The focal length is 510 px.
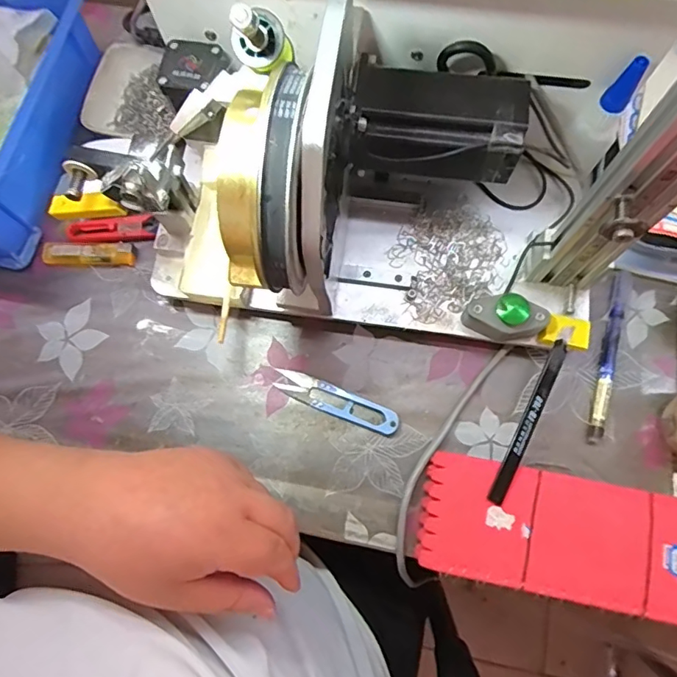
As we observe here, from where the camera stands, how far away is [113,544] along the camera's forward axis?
0.251 metres

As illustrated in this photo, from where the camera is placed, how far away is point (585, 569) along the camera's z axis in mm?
345

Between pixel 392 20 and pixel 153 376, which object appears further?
pixel 153 376

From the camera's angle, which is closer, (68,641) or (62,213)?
(68,641)

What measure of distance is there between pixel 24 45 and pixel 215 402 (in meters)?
0.359

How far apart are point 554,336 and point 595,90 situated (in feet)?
0.576

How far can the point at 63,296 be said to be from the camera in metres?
0.440

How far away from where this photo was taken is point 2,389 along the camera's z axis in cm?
41.9

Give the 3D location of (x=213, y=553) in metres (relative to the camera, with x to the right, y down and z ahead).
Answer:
(-0.062, 0.105, 0.249)

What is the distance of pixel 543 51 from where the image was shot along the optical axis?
1.145 ft

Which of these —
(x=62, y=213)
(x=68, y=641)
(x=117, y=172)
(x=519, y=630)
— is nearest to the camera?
(x=68, y=641)

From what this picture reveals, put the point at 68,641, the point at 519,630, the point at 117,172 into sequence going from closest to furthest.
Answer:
the point at 68,641, the point at 117,172, the point at 519,630

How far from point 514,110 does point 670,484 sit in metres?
0.292

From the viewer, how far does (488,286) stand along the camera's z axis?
15.81 inches

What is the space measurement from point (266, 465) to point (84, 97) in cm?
36.0

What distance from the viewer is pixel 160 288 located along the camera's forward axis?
0.418 meters

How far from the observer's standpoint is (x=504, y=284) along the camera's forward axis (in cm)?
40.1

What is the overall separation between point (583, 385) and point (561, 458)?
61mm

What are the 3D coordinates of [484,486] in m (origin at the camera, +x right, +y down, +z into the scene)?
(0.103, 0.105, 0.359)

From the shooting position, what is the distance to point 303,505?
1.272 feet

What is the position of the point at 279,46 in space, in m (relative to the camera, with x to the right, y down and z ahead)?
(-0.030, -0.149, 0.259)

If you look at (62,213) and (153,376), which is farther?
(153,376)

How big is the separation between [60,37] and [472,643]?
43.19 inches
